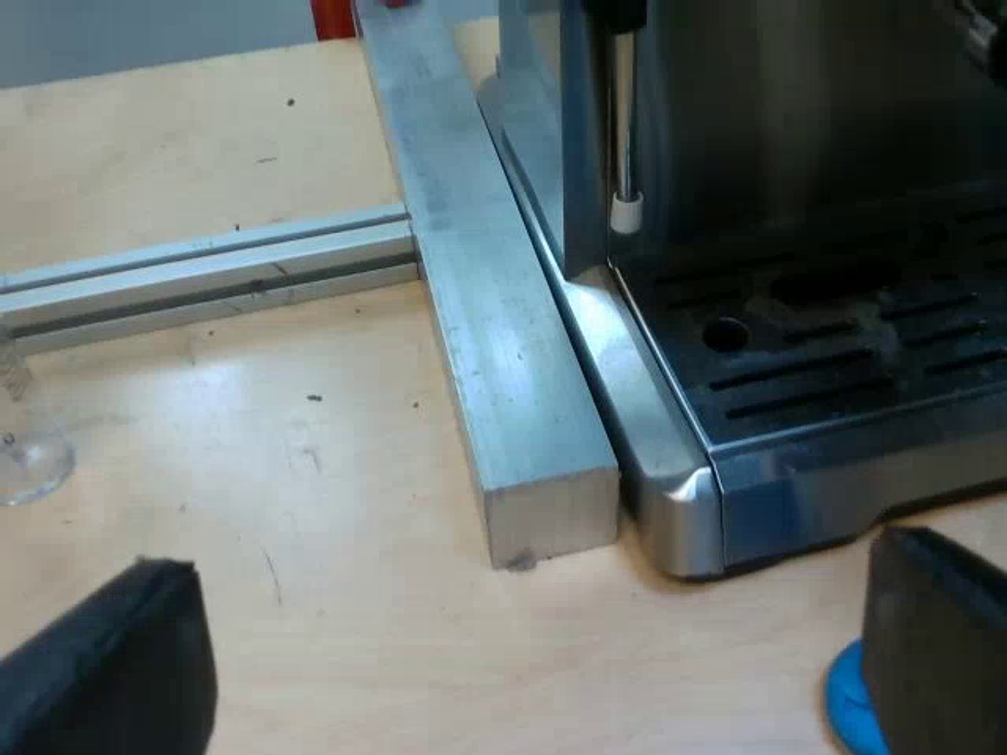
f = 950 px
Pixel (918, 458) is 2 inches above the work surface.
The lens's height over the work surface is 13 inches.
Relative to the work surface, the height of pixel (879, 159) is 3 inches.
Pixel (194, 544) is 0 inches above the work surface.
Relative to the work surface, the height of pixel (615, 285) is 2 inches.
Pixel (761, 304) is 2 inches above the work surface.
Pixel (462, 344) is 2 inches above the work surface.
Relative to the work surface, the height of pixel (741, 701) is 0 inches.
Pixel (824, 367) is 2 inches above the work surface.
